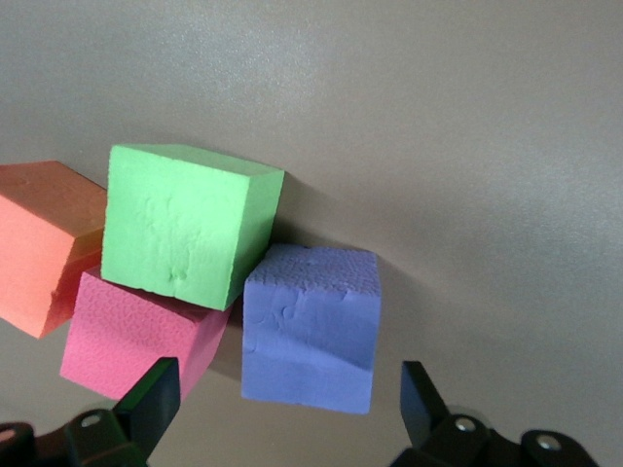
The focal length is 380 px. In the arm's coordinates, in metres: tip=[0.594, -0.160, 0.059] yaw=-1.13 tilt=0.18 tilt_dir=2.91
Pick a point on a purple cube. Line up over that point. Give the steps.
Purple cube: at (311, 330)
Where the gripper would land: (292, 373)
Offset right in the image ≈ 0.009 m
Offset up in the image ≈ 0.021 m
Image right, in the arm's axes = (cos(yaw), sin(yaw)) = (cos(-1.13), sin(-1.13)) = (0.427, -0.904)
Image up, in the arm's axes = (-sin(yaw), cos(yaw)) = (0.904, 0.427)
Move = offset right × image right + offset up × image up = 0.009 × (0.427, -0.904) + 0.021 × (0.904, 0.427) = (0.023, 0.001) m
Target = tip + move = (0.594, -0.160) + (0.023, 0.001) = (0.617, -0.159) m
Distance to move = √(0.023² + 0.001²) = 0.023 m
Already lined up (within 0.02 m)? 0.023 ≥ 0.02, so no
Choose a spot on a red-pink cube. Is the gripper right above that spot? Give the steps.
Red-pink cube: at (136, 336)
Where the gripper would land: (292, 373)
Offset right in the image ≈ -0.074 m
Offset up in the image ≈ 0.015 m
Image right, in the arm's axes = (cos(yaw), sin(yaw)) = (cos(-1.13), sin(-1.13)) = (0.427, -0.904)
Image up, in the arm's axes = (-sin(yaw), cos(yaw)) = (0.904, 0.427)
Move = offset right × image right + offset up × image up = -0.074 × (0.427, -0.904) + 0.015 × (0.904, 0.427) = (-0.018, 0.073) m
Target = tip + move = (0.594, -0.160) + (-0.018, 0.073) = (0.576, -0.087) m
Distance to move = √((-0.018)² + 0.073²) = 0.075 m
Lined up (within 0.02 m)? 0.075 ≥ 0.02, so no
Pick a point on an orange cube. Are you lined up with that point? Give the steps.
Orange cube: at (43, 244)
Where the gripper would land: (292, 373)
Offset right in the image ≈ -0.113 m
Offset up in the image ≈ 0.059 m
Image right, in the arm's axes = (cos(yaw), sin(yaw)) = (cos(-1.13), sin(-1.13)) = (0.427, -0.904)
Image up, in the arm's axes = (-sin(yaw), cos(yaw)) = (0.904, 0.427)
Move = offset right × image right + offset up × image up = -0.113 × (0.427, -0.904) + 0.059 × (0.904, 0.427) = (0.005, 0.127) m
Target = tip + move = (0.594, -0.160) + (0.005, 0.127) = (0.599, -0.033) m
Distance to move = √(0.005² + 0.127²) = 0.127 m
Lined up (within 0.02 m)? 0.127 ≥ 0.02, so no
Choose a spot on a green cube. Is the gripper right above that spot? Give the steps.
Green cube: at (185, 224)
Where the gripper would land: (292, 373)
Offset right in the image ≈ -0.043 m
Offset up in the image ≈ 0.069 m
Image right, in the arm's axes = (cos(yaw), sin(yaw)) = (cos(-1.13), sin(-1.13)) = (0.427, -0.904)
Image up, in the arm's axes = (-sin(yaw), cos(yaw)) = (0.904, 0.427)
Move = offset right × image right + offset up × image up = -0.043 × (0.427, -0.904) + 0.069 × (0.904, 0.427) = (0.044, 0.068) m
Target = tip + move = (0.594, -0.160) + (0.044, 0.068) = (0.638, -0.092) m
Distance to move = √(0.044² + 0.068²) = 0.081 m
Lined up (within 0.02 m)? 0.081 ≥ 0.02, so no
